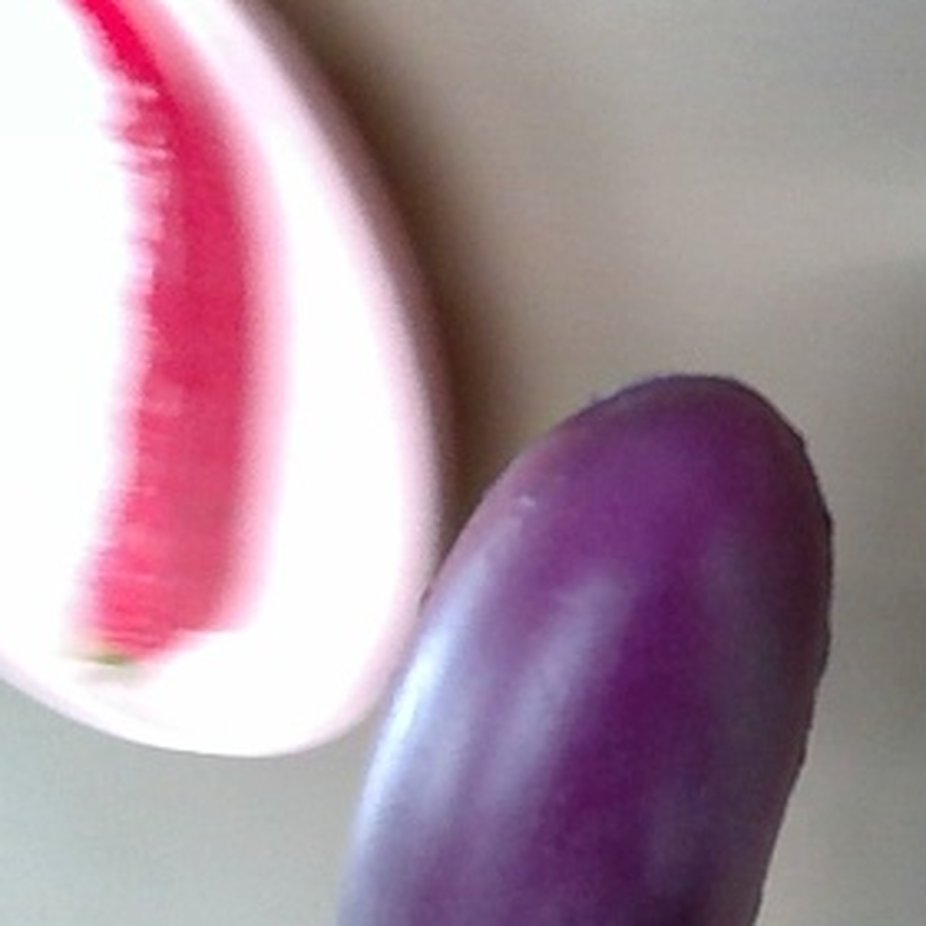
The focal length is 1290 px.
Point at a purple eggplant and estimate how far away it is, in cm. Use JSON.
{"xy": [590, 745], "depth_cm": 9.7}
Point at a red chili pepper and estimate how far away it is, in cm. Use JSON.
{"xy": [163, 570], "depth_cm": 26.7}
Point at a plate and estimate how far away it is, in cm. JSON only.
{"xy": [41, 243], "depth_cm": 26.1}
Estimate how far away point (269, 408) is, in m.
0.240
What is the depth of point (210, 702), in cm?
29.1
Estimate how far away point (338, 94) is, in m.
0.215
